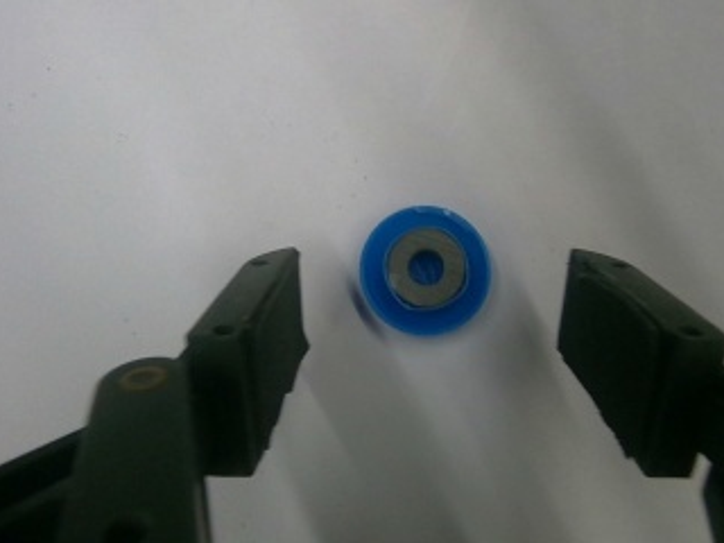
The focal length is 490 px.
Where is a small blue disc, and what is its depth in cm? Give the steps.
Position in the image: (421, 322)
Edges: (360, 270), (489, 270)
Apparent span = 489 - 360 = 129 px
Real span ~ 2.9 cm
Distance from the camera = focal length * real span / apparent span = 490 * 2.9 / 129 = 11.0 cm
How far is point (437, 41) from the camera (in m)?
0.125
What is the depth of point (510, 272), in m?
0.118
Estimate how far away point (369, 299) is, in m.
0.109
